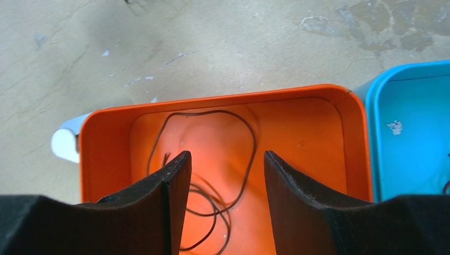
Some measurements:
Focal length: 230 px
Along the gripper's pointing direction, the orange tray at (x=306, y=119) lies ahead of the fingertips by 3.7 cm.
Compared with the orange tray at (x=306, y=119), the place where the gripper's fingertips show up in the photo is lower.
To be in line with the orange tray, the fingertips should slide 6.2 cm to the right.
